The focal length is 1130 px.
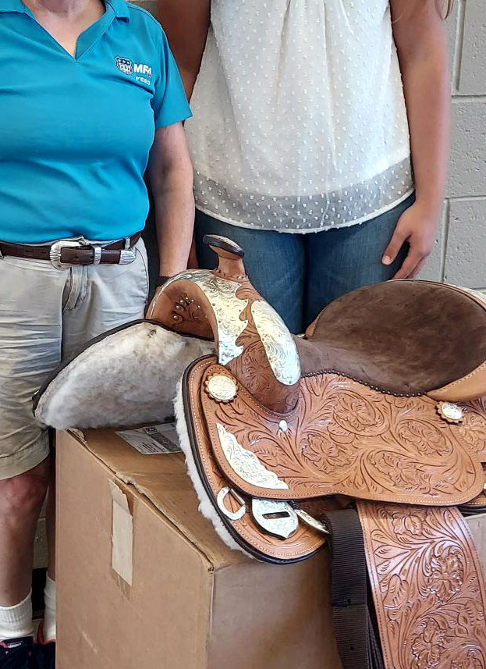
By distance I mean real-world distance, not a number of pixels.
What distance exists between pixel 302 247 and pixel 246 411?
69 centimetres

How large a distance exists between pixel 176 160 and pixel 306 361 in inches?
21.7

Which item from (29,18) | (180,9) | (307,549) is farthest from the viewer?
(180,9)

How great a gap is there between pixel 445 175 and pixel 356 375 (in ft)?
2.56

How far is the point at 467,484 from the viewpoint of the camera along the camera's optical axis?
158 centimetres

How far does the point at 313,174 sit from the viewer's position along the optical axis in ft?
6.68

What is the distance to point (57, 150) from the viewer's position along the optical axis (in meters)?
1.79

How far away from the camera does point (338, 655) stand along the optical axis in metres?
1.53

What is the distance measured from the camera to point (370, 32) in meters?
2.03

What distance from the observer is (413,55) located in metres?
2.13

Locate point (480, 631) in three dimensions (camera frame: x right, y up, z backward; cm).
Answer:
(31, -40, -154)

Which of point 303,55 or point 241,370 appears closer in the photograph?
point 241,370

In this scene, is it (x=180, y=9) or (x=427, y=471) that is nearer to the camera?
(x=427, y=471)

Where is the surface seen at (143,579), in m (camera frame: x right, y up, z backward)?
(-0.14, -0.35, -1.62)

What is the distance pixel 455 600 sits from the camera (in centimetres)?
152

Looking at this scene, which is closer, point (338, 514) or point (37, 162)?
point (338, 514)

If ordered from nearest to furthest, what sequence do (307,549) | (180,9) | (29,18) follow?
1. (307,549)
2. (29,18)
3. (180,9)

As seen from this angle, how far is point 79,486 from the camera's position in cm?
180

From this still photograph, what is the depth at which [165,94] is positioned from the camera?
196 centimetres

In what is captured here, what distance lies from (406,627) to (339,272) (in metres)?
0.83

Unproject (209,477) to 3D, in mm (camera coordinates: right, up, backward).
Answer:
(-43, -178, -1423)

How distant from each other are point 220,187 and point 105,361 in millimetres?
563

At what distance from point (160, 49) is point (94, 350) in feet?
1.93
